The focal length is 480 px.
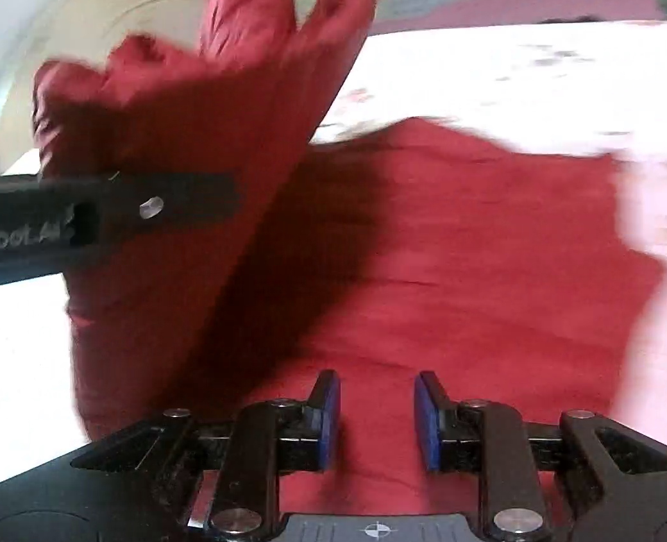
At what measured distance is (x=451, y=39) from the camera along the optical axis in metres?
0.643

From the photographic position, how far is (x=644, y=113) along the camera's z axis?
363 millimetres

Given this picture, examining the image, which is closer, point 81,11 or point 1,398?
point 1,398

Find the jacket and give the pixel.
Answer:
(474, 260)

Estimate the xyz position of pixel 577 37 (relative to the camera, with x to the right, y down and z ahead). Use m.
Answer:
(0.331, -0.327, 0.544)

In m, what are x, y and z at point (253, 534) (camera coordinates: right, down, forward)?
(-0.011, 0.035, 0.057)

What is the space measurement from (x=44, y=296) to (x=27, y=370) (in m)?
0.101

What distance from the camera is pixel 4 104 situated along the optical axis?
1.129m

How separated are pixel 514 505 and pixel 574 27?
2.406 feet

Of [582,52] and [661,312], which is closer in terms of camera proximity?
[661,312]

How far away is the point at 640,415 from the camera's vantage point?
0.172m

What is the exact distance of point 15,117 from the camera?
1172 mm

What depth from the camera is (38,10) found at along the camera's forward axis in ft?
3.985

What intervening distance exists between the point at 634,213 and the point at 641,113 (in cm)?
17.8

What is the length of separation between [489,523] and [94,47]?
5.854ft

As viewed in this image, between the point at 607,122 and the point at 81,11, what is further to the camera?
the point at 81,11

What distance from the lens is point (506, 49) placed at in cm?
56.5

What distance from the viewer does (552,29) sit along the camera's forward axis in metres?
0.594
